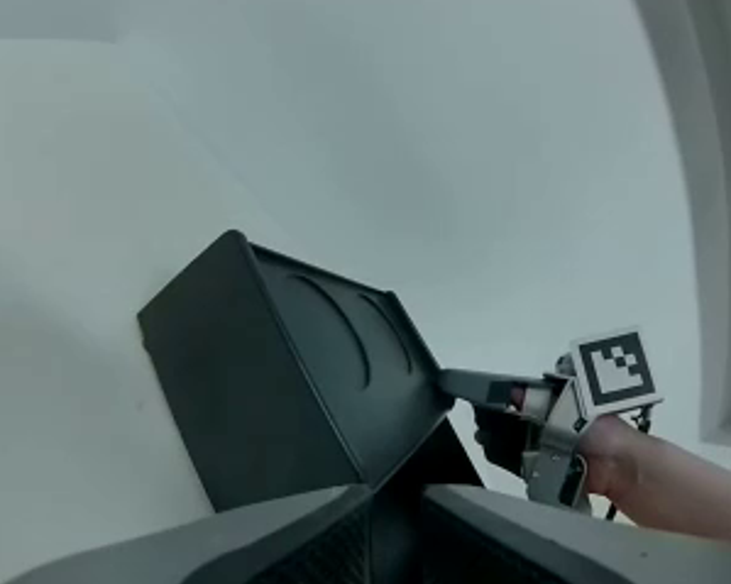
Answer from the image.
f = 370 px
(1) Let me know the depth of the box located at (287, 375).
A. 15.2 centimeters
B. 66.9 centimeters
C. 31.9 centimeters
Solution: A
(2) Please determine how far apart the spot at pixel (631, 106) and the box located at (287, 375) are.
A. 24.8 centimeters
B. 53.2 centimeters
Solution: B
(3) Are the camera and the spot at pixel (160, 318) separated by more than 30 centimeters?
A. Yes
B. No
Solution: B
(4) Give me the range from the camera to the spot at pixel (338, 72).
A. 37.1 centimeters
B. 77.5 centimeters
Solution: A
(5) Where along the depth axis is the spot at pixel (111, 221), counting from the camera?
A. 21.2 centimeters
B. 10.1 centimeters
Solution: A
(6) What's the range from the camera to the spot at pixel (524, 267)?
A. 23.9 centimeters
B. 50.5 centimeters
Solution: B
